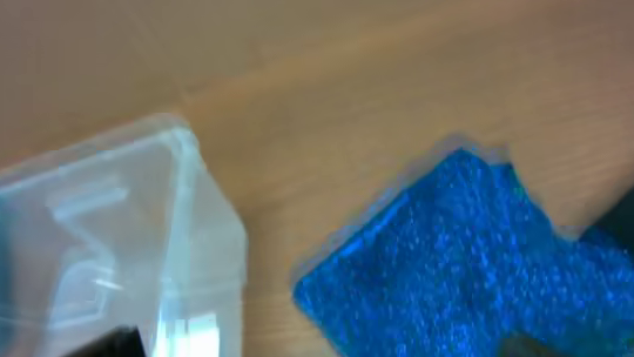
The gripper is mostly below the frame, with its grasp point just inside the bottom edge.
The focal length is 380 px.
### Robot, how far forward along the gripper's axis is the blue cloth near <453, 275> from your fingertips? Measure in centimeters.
19.3cm

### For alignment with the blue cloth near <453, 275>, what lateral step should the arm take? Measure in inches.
4.4in right

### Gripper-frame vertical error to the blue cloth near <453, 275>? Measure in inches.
4.3in down

